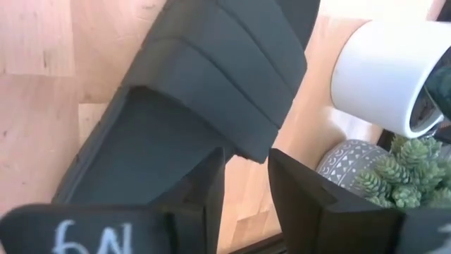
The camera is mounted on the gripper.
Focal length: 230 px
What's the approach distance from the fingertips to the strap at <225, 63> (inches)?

Looks like 0.6 inches.

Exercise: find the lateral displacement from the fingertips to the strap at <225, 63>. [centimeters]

Close to 1.1 centimeters to the left.

